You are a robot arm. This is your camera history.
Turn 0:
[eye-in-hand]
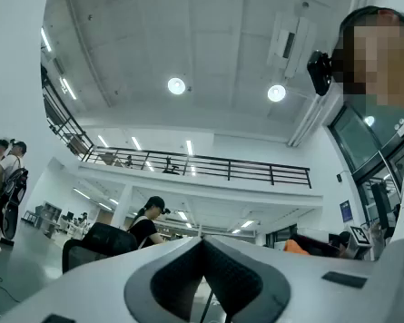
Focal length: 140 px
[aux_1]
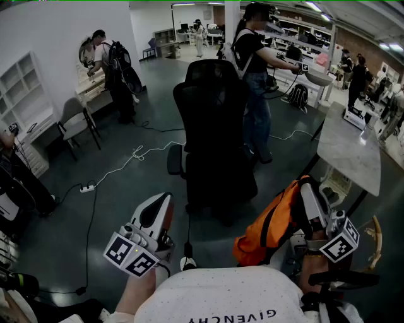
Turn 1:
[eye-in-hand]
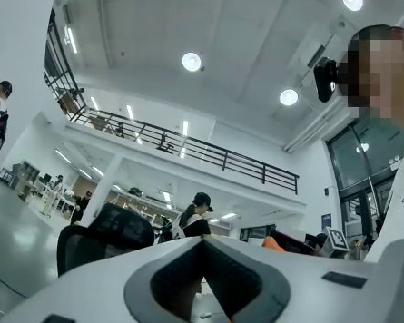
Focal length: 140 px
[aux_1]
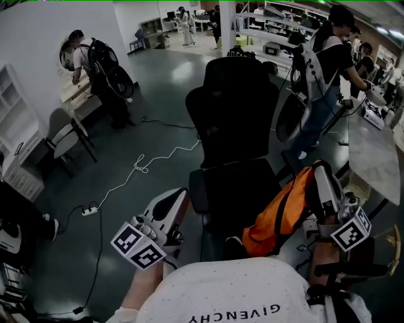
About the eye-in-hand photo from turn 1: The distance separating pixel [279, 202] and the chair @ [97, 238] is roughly 4.10m.
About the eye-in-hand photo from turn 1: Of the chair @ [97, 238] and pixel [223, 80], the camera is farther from pixel [223, 80].
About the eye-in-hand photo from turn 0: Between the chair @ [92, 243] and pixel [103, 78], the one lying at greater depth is pixel [103, 78].
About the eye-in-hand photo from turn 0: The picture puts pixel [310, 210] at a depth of 3.52m.
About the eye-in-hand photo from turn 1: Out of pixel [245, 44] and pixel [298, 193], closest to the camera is pixel [245, 44].
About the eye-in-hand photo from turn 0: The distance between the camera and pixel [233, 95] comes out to 4.78m.
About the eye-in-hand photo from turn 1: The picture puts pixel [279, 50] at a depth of 3.16m.
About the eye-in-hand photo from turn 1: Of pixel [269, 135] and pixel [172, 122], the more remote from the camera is pixel [172, 122].
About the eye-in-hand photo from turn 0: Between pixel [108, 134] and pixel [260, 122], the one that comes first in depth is pixel [260, 122].
